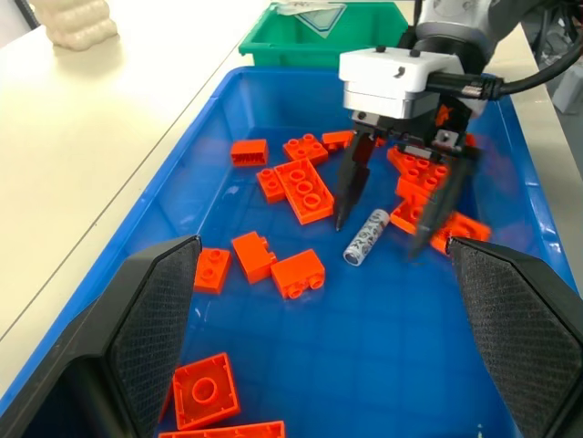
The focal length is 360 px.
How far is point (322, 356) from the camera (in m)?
0.20
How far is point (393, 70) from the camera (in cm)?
16.3
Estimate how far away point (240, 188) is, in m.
0.29
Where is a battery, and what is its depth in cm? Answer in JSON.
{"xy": [366, 236], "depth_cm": 23.3}
